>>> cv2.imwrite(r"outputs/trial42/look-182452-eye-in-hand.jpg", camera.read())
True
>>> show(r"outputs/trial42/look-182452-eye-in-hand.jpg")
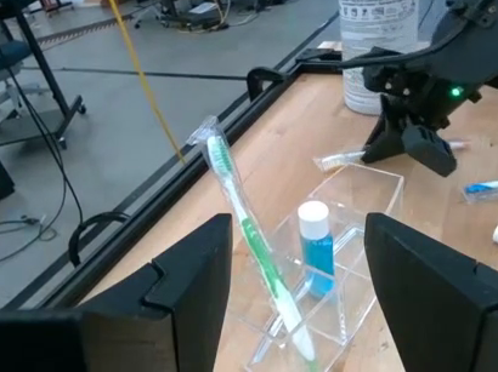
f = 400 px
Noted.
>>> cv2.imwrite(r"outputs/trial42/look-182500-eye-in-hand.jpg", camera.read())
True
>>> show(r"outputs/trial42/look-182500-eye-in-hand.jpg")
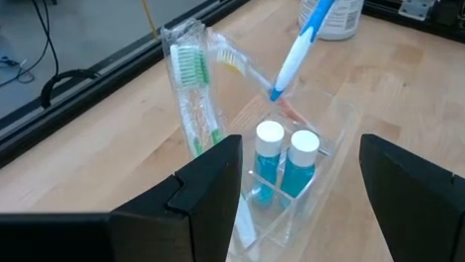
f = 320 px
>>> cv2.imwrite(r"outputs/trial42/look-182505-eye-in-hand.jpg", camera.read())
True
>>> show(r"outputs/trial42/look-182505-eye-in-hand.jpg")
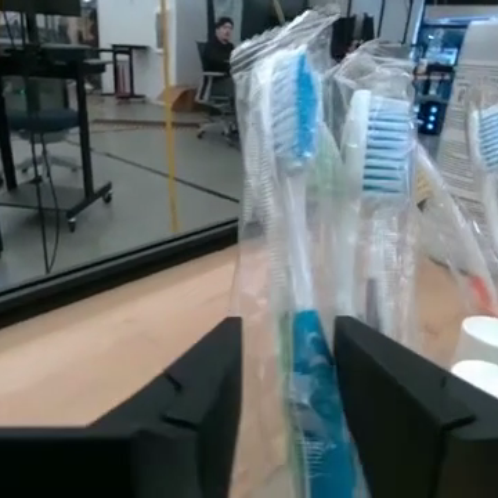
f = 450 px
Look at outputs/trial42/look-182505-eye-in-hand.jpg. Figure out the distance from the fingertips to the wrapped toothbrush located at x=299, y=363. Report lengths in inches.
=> roughly 0.3 in
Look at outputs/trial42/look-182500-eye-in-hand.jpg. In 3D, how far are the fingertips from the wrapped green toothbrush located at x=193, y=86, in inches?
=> roughly 4.6 in
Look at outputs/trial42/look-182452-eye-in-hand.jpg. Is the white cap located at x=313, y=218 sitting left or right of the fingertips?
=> right
